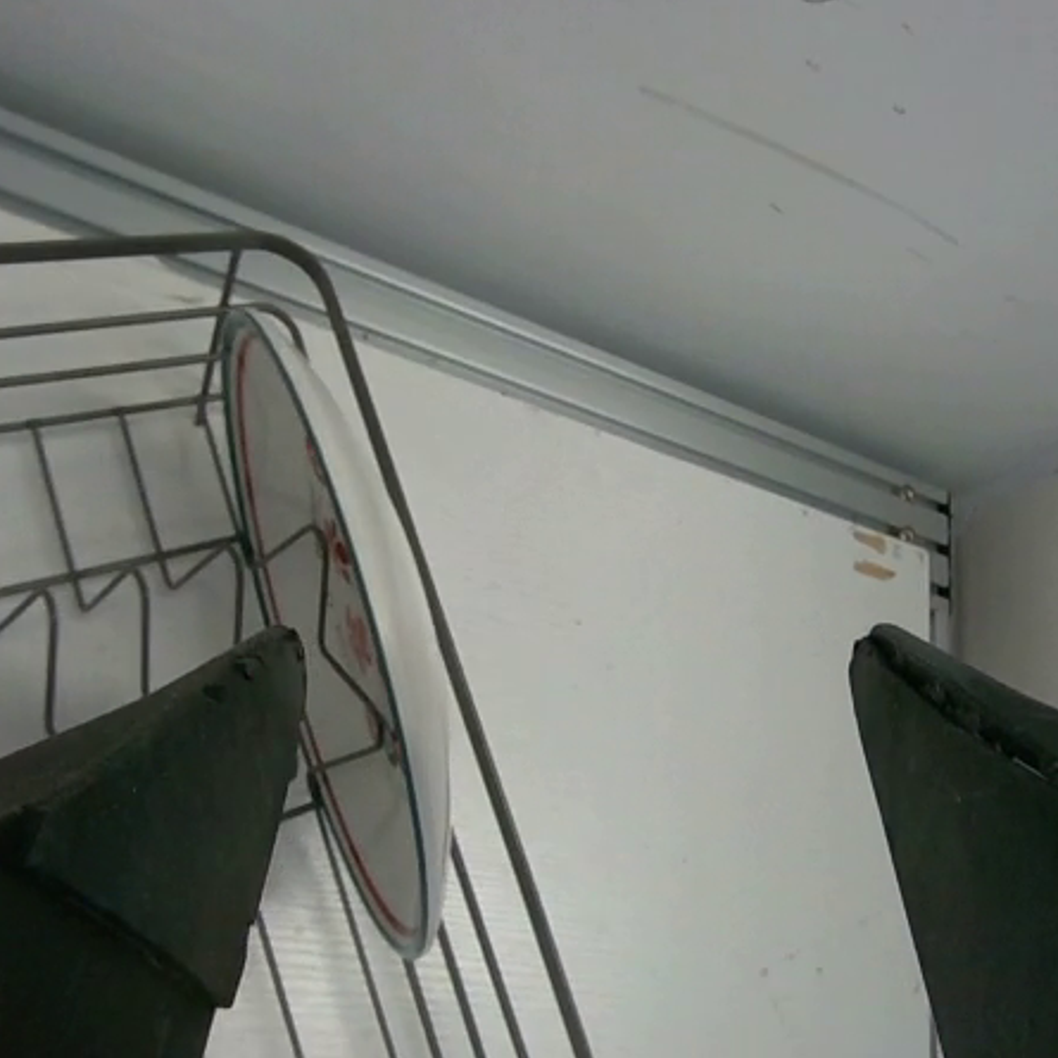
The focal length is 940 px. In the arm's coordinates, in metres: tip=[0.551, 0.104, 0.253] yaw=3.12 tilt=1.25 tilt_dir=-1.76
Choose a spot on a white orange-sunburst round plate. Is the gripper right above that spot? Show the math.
White orange-sunburst round plate: at (374, 593)
Spot straight below the gripper: (437, 704)
Error right in the picture ≈ -0.017 m
Error up in the picture ≈ 0.023 m
Picture right, in the arm's axes = (cos(yaw), sin(yaw)) = (cos(3.12), sin(3.12)) = (-1.000, 0.022)
Picture up, in the arm's axes = (-sin(yaw), cos(yaw)) = (-0.022, -1.000)
Move = error right × picture right + error up × picture up = -0.017 × (-1.000, 0.022) + 0.023 × (-0.022, -1.000) = (0.016, -0.023) m
Target = tip + move = (0.551, 0.104) + (0.016, -0.023) = (0.567, 0.081) m
Length of the move = √(0.016² + (-0.023)²) = 0.028 m
Lined up (within 0.02 m)? 0.028 ≥ 0.02, so no
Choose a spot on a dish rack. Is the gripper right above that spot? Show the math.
Dish rack: at (36, 557)
Spot straight below the gripper: (437, 704)
Error right in the picture ≈ -0.097 m
Error up in the picture ≈ 0.073 m
Picture right, in the arm's axes = (cos(yaw), sin(yaw)) = (cos(3.12), sin(3.12)) = (-1.000, 0.022)
Picture up, in the arm's axes = (-sin(yaw), cos(yaw)) = (-0.022, -1.000)
Move = error right × picture right + error up × picture up = -0.097 × (-1.000, 0.022) + 0.073 × (-0.022, -1.000) = (0.095, -0.075) m
Target = tip + move = (0.551, 0.104) + (0.095, -0.075) = (0.646, 0.029) m
Length of the move = √(0.095² + (-0.075)²) = 0.121 m
Lined up (within 0.02 m)? 0.121 ≥ 0.02, so no
